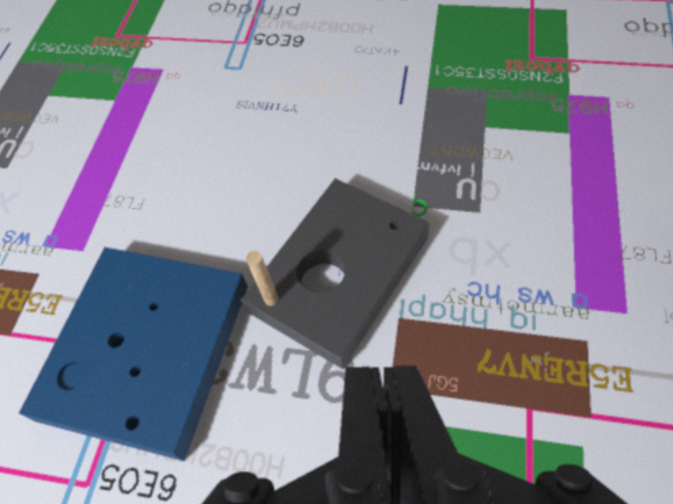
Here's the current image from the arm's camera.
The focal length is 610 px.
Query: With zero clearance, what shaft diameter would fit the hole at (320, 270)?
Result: 0.029 m.
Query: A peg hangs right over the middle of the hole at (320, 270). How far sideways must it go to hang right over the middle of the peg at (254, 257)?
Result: 0.033 m.
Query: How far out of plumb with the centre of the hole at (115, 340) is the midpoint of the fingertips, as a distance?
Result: 0.182 m.
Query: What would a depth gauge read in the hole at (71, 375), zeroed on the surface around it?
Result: 0.003 m.
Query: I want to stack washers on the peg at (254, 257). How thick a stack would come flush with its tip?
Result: 0.050 m.
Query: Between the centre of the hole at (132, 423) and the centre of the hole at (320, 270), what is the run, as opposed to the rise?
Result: 0.132 m.
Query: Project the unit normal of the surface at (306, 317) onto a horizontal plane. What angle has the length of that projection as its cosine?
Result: 90°.
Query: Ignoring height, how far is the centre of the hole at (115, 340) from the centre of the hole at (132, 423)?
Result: 0.051 m.
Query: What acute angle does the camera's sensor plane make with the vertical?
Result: 60°.
